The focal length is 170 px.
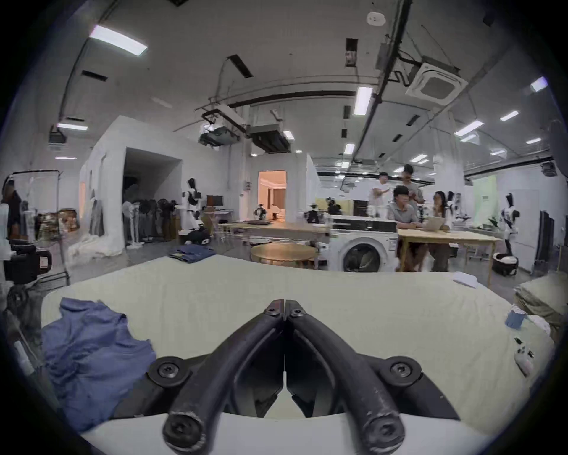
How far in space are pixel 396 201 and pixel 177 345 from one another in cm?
243.6

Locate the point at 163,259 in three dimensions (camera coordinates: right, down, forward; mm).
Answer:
(-743, 196, 850)

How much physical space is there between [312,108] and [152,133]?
5.893m

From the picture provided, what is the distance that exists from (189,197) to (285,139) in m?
3.913

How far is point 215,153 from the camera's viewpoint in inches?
216.05

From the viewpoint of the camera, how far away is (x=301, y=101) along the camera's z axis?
209.98 inches

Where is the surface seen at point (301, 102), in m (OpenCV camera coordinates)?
(0.672, -4.886, 5.360)

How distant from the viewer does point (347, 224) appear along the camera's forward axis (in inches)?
50.96

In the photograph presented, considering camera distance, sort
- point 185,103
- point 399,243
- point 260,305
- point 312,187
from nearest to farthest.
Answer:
point 260,305
point 399,243
point 185,103
point 312,187

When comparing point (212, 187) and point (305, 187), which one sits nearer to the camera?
point (212, 187)

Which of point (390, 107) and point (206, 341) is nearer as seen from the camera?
point (206, 341)

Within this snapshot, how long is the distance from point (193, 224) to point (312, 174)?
17.898ft

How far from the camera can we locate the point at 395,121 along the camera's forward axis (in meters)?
5.576

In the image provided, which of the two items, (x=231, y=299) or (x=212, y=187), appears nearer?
(x=231, y=299)

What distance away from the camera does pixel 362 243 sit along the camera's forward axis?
1.272 m

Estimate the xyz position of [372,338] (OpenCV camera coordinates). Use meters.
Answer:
(0.239, 0.299, 0.351)

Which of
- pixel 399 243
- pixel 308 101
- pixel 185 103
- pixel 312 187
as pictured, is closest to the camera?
pixel 399 243

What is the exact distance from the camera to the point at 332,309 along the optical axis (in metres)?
0.516

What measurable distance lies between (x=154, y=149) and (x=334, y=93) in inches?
182.73

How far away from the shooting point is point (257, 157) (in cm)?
639.2

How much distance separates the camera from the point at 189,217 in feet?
11.242

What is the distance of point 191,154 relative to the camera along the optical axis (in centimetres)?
445.4

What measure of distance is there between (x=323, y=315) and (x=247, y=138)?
6.736 meters
